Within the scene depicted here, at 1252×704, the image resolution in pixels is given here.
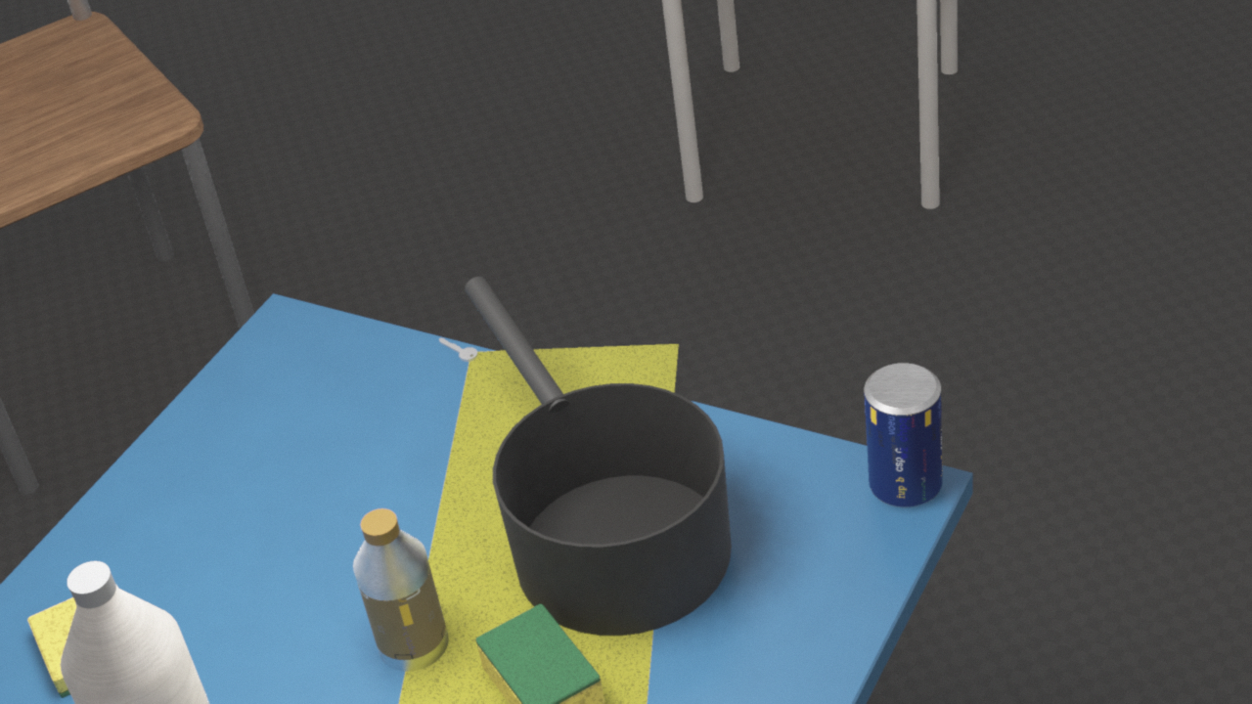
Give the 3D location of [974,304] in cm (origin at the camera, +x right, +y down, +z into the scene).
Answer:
(51.6, -7.0, 290.2)

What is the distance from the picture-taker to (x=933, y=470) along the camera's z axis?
173.3 cm

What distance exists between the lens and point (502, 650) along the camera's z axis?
1634 millimetres

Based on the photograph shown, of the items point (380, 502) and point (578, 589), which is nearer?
point (578, 589)

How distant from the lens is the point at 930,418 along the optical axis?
1.690 meters

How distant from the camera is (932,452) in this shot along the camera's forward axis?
171.8 centimetres

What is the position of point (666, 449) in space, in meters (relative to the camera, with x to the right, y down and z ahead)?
(0.037, 0.089, 1.786)

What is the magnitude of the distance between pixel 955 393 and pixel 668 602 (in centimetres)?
118.6

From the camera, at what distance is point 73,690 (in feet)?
4.587

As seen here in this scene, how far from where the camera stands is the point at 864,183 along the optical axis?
3158mm

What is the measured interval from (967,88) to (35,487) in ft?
5.399

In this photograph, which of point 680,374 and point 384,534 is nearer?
point 384,534

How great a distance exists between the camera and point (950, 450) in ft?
8.789

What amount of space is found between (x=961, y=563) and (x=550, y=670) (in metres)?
1.035

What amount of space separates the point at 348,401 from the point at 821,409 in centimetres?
98.5

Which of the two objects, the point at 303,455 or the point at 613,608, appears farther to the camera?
the point at 303,455

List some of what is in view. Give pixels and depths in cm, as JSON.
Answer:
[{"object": "key", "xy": [464, 353], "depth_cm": 198.5}, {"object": "can", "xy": [904, 434], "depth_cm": 169.2}]

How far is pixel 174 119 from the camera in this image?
268.4cm
